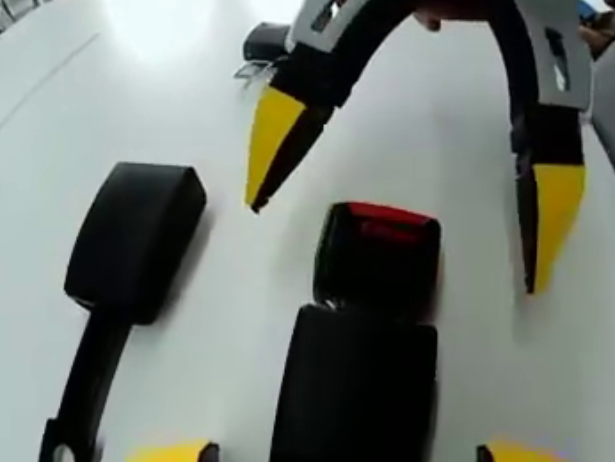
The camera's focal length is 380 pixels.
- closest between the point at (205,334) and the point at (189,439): point at (189,439)
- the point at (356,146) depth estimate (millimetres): 216
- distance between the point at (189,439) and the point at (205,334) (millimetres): 44
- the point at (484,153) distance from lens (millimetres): 215
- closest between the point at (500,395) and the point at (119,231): point at (500,395)
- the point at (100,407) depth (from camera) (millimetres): 128
